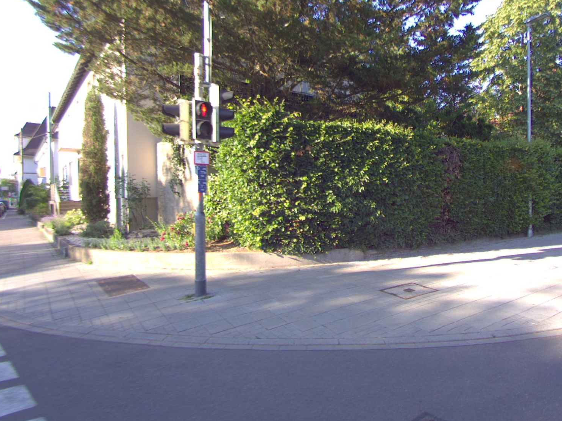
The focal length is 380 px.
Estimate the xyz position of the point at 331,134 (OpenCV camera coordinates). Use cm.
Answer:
(102, -149, 757)

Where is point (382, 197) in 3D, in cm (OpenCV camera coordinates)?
(229, -27, 834)

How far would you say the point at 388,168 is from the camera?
8.01 metres

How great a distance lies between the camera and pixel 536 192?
12113 millimetres

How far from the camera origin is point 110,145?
586 inches

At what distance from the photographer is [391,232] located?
8819 mm

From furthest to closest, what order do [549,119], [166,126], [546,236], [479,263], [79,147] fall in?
[549,119]
[79,147]
[546,236]
[479,263]
[166,126]

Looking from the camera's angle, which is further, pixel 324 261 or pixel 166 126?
pixel 324 261

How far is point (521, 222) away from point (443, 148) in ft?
16.1

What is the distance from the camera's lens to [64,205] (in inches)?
801

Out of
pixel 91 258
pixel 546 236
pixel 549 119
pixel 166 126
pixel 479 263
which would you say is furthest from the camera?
pixel 549 119

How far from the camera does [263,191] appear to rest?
7527 mm

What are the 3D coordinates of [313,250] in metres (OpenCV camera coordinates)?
(0.69, 0.79, 7.83)

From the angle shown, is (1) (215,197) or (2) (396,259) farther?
(1) (215,197)

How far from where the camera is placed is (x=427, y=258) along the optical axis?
8108 mm

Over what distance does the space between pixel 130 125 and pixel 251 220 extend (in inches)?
296

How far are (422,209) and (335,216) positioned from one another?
2.62m

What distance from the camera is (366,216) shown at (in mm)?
8121

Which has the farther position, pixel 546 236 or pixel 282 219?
pixel 546 236

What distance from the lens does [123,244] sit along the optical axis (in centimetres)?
864

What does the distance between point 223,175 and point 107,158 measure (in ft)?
24.3

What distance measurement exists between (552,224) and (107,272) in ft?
47.1

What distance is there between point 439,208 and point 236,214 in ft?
16.8
